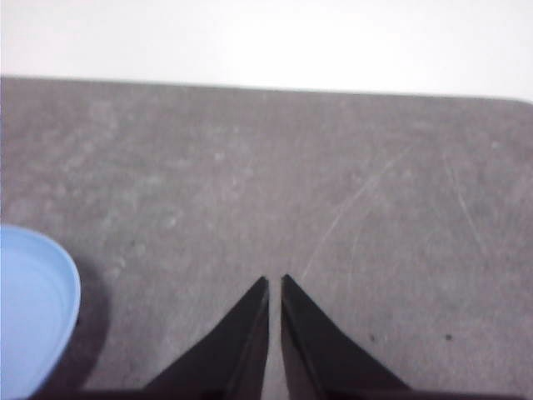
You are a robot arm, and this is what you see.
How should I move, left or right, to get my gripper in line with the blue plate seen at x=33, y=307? left
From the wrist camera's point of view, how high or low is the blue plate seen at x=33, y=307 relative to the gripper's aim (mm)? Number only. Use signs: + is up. -92
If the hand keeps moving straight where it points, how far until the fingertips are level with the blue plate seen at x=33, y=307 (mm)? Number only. 111
